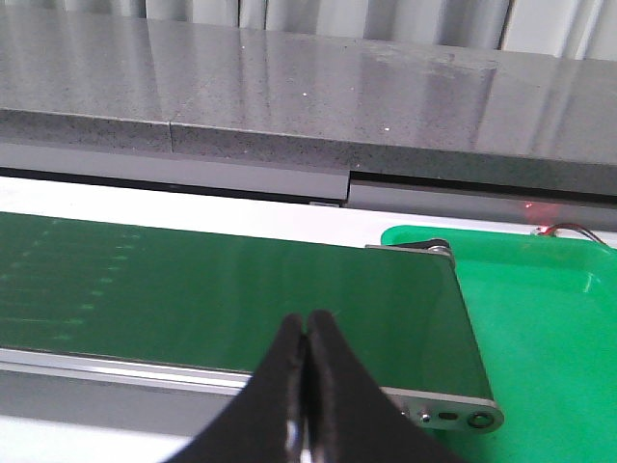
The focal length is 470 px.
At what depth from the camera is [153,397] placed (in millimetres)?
333

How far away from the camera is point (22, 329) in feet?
1.035

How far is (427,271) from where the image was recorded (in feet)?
1.310

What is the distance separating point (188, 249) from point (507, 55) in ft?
3.085

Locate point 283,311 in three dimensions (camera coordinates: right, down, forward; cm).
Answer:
(-1.6, 6.7, 34.8)

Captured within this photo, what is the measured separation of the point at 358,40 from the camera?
1.071 m

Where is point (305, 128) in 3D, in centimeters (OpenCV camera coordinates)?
(0.0, -11.4, 59.1)

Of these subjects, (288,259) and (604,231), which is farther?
(604,231)

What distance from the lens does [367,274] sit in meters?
0.390

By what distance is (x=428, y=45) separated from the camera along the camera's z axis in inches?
42.63

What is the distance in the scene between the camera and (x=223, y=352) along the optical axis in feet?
1.022

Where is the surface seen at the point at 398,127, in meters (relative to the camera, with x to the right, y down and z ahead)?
(0.121, -0.120, 0.616)

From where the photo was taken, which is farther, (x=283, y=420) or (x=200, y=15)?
(x=200, y=15)

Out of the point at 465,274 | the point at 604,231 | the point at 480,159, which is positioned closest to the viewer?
the point at 465,274

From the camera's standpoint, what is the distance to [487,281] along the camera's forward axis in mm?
507

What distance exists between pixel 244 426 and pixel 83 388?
0.316 m

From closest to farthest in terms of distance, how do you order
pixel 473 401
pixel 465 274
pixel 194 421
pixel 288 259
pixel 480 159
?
pixel 473 401
pixel 194 421
pixel 288 259
pixel 465 274
pixel 480 159

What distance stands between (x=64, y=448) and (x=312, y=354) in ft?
1.019

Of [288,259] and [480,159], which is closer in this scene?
[288,259]

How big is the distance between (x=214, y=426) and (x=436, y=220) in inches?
22.52

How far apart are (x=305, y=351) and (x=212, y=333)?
9.70 inches

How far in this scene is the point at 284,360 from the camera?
8.8 cm

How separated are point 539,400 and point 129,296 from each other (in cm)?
32.5
